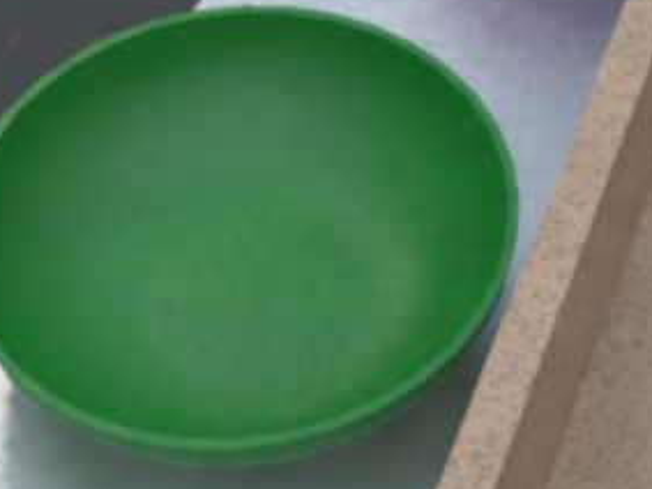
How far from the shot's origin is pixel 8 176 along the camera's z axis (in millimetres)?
597

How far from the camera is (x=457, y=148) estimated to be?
1.959 ft

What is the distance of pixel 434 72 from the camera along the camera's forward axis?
1.956ft

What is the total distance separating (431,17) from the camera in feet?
2.191

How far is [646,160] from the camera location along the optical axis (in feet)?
1.922
